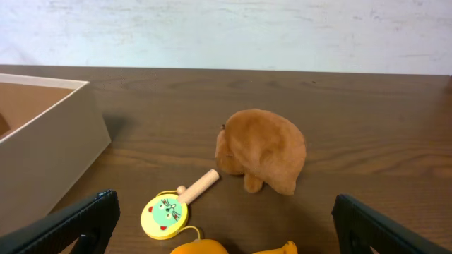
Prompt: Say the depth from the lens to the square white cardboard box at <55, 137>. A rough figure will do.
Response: It's about 25 centimeters away.

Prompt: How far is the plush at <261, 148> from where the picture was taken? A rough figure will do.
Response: The depth is 25 centimeters.

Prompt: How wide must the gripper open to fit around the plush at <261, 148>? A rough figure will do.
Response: 11 centimeters or so.

